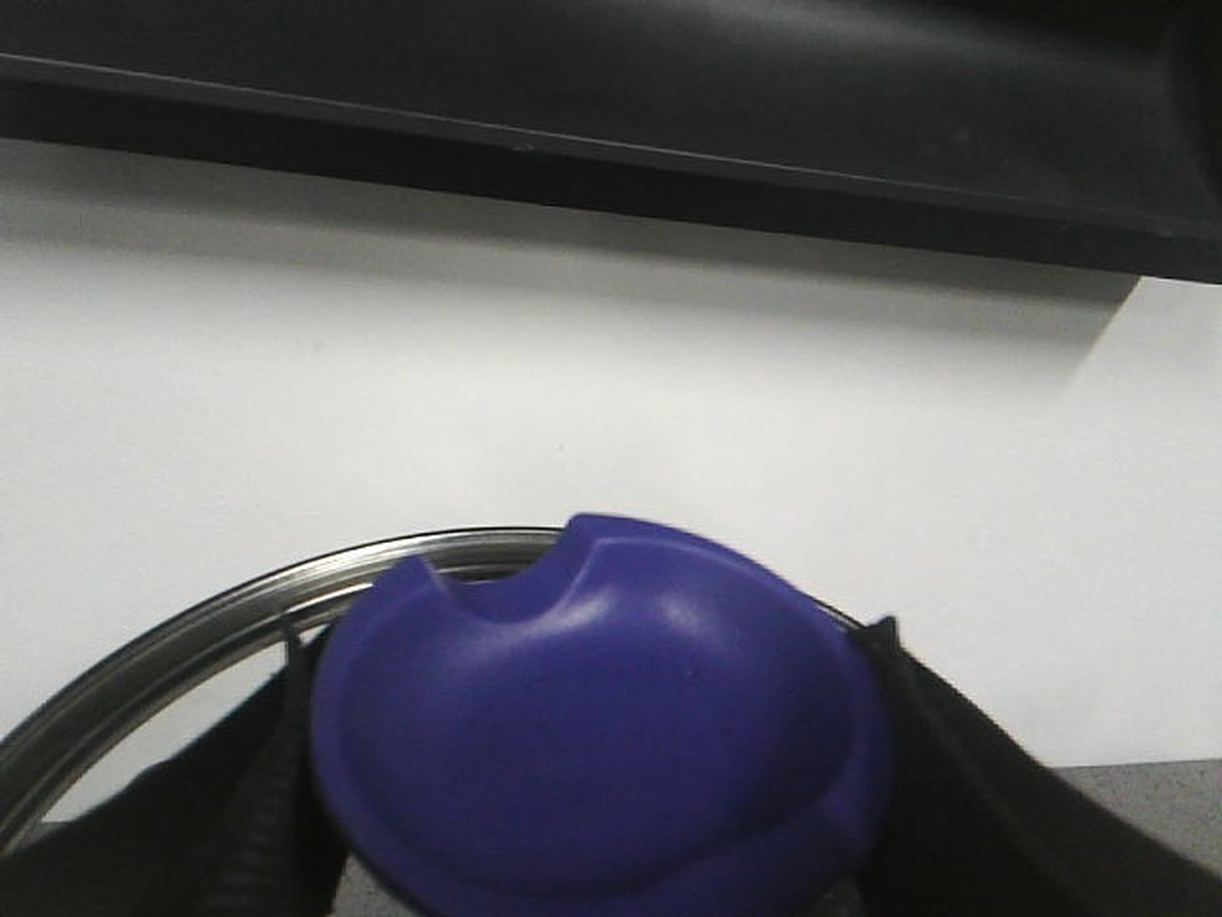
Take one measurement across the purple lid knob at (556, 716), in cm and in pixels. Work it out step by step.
Real size ~ 5.8 cm
Opposite edges: (312, 716), (883, 716)
Size in the image = 883 - 312 = 571 px
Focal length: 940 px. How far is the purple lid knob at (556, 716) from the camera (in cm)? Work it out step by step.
Distance = focal length * real size / size in the image = 940 * 5.8 / 571 = 9.5 cm
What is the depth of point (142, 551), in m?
0.38
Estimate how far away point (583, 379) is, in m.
0.40
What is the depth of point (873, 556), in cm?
46.6
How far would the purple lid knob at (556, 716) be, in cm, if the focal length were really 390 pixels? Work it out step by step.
Distance = focal length * real size / size in the image = 390 * 5.8 / 571 = 4.0 cm
